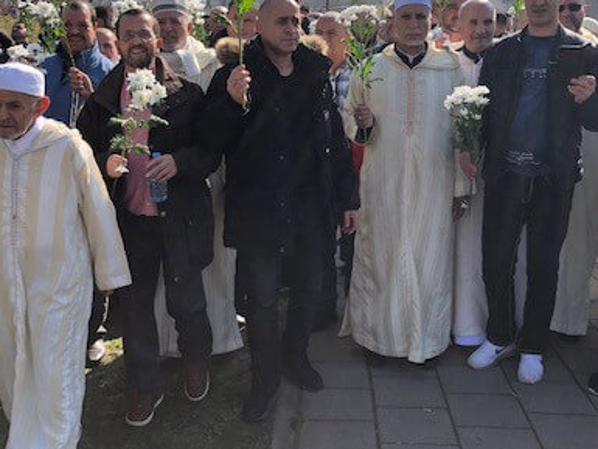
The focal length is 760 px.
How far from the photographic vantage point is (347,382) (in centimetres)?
482

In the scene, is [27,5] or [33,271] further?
[27,5]

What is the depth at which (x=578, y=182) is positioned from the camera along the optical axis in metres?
4.98

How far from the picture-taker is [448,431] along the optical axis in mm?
4271

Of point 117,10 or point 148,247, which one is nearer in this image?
point 148,247

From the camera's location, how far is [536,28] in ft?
15.0

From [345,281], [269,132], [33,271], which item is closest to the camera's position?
[33,271]

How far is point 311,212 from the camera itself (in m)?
4.37

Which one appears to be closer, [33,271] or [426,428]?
[33,271]

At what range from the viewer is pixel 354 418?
4.39m

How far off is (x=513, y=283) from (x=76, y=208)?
294 cm

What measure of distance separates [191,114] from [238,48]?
0.45 m

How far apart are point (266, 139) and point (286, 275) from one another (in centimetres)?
90

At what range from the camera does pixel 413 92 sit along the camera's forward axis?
15.5ft

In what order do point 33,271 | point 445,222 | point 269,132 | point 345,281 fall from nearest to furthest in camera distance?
point 33,271
point 269,132
point 445,222
point 345,281

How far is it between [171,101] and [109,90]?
1.13ft

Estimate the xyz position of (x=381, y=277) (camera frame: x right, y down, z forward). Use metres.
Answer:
(0.53, 0.34, 4.96)

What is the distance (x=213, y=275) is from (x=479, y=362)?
1.82 m

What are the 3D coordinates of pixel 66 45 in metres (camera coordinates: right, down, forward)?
(-1.67, -1.28, 5.30)

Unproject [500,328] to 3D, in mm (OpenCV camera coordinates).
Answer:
(1314, 675, 5056)

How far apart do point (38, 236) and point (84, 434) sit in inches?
55.5

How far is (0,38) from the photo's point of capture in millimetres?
8791

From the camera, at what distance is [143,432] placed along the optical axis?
4261mm
